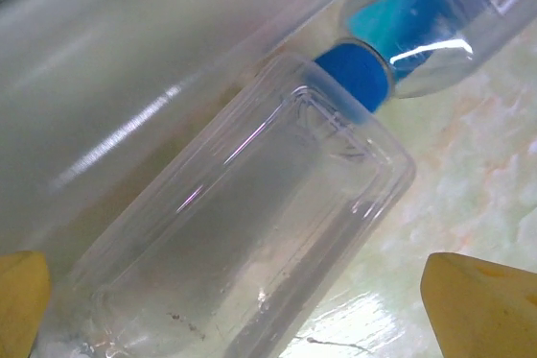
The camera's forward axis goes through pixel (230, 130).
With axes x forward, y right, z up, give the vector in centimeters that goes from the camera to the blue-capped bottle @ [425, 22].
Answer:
(13.6, 7.1, 3.9)
